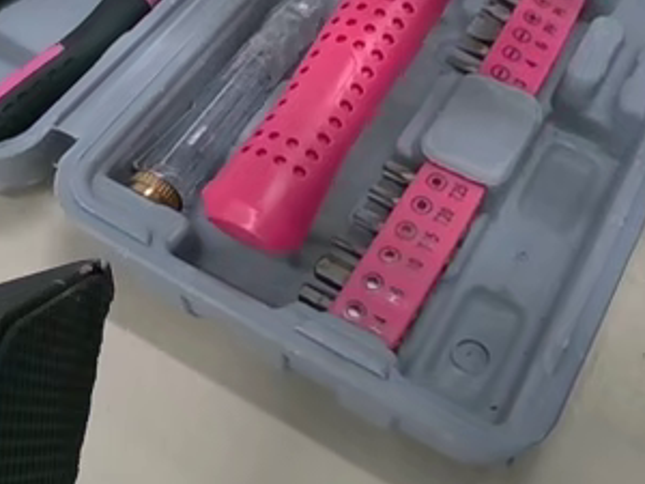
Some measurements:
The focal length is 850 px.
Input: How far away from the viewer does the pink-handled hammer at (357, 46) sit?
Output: 7.4 inches
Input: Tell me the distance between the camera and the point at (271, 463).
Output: 6.8 inches
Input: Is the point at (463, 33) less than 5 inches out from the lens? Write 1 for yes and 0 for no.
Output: 0
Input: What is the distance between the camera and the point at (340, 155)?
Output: 7.1 inches
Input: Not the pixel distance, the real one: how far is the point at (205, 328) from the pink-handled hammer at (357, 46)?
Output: 2.8 inches
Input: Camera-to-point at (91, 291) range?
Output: 3.7 inches
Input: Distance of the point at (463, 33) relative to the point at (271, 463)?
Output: 4.9 inches
